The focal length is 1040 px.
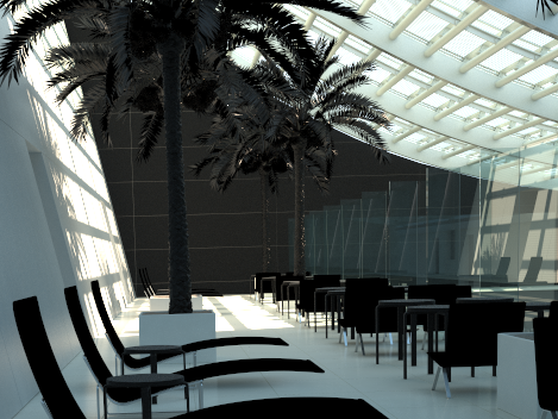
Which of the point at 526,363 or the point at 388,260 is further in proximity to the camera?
the point at 388,260

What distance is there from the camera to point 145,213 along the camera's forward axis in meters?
38.5

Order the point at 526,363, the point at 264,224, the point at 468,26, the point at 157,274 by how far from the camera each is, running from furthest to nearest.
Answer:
1. the point at 157,274
2. the point at 264,224
3. the point at 468,26
4. the point at 526,363

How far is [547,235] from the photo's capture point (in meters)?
12.8

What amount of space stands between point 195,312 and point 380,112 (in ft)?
47.5

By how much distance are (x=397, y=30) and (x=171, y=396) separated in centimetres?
1720

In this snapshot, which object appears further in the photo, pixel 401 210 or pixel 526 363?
pixel 401 210

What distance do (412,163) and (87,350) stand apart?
32092 mm

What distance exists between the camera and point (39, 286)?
12.9 meters

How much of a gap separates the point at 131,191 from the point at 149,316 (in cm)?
2546

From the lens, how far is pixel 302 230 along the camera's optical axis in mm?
27471

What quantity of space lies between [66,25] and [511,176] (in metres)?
27.5

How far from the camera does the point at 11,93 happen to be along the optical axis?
51.1 feet

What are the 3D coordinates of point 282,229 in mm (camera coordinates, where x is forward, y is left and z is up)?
(38930, -117, -756)

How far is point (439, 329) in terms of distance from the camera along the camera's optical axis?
13.8 metres

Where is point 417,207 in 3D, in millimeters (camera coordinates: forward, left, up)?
(19528, -2508, -5)

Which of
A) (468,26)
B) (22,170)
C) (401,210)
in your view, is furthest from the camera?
(468,26)

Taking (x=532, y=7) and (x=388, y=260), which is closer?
(x=532, y=7)

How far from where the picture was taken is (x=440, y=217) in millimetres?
16670

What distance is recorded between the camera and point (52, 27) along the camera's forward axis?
99.9 feet

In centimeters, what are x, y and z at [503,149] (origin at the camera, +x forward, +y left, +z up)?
(1389, -286, 72)

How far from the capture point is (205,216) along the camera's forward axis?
38.7 metres

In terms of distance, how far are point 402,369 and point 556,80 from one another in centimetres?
1517
